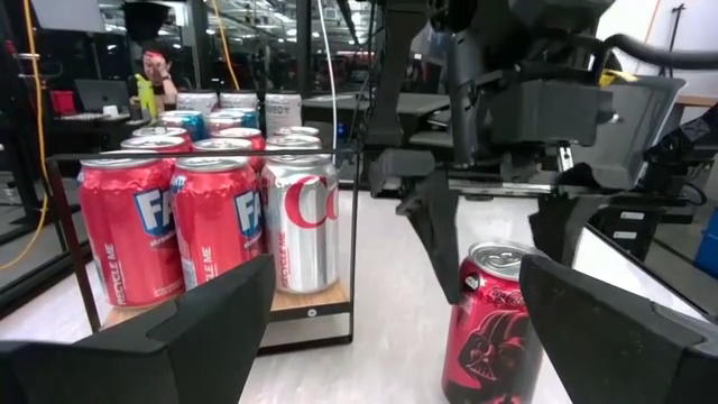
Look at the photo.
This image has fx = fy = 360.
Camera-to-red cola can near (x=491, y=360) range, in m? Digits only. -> 0.235
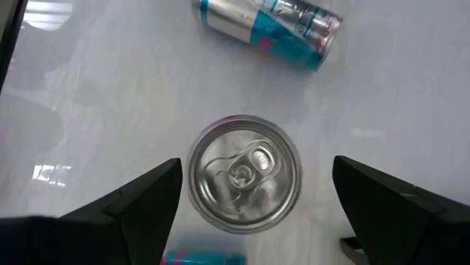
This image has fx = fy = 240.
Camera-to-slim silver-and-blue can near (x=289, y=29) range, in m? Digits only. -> 0.203
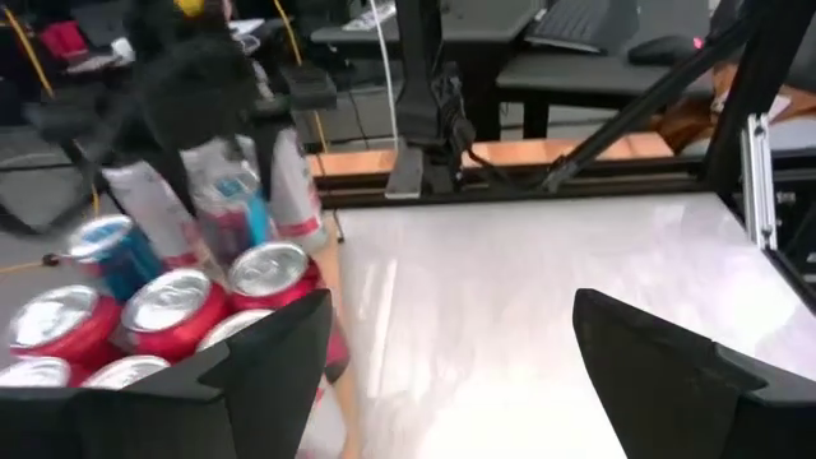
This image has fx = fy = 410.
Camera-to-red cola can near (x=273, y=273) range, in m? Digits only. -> 0.274
